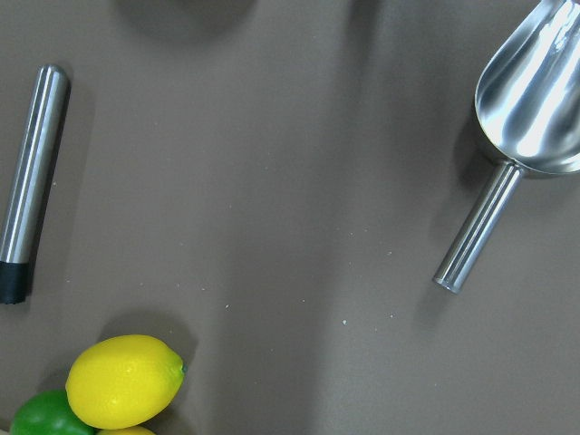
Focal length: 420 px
Pixel (226, 321) is how far from the camera? Measure in millimetres. Digits only.

348

Range to pixel (274, 68)? Measure in millimetres. Digits only.

347

How far apart are pixel (177, 245) and pixel (274, 68) in real space, point to point? Measure in millimetres. Digits only.

169

Tell me how far it is between pixel (314, 106) and pixel (226, 321). Measure in millimetres. Digits only.

191

how far is pixel (41, 203) from pixel (455, 65) in real life
Measure in millimetres. Digits only.

364

